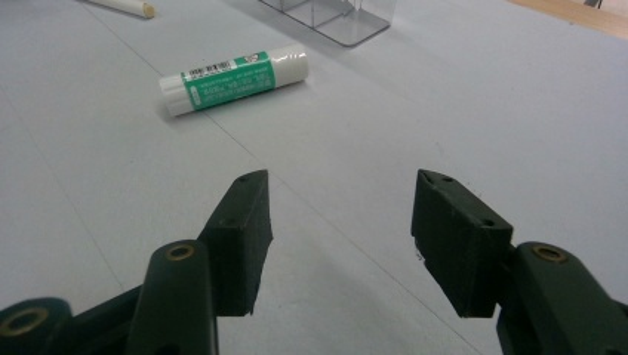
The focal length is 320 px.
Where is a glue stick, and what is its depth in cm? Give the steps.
Position in the image: (206, 86)
Endpoints: (166, 97), (307, 61)
Apparent span = √((307 - 166)² + (97 - 61)²) = 146 px
Real span ≈ 9.5 cm
Depth = focal length · real span / apparent span = 320 · 9.5 / 146 = 20.8 cm
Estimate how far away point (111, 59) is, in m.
0.255
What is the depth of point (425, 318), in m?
0.139
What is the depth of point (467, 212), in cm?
7.7
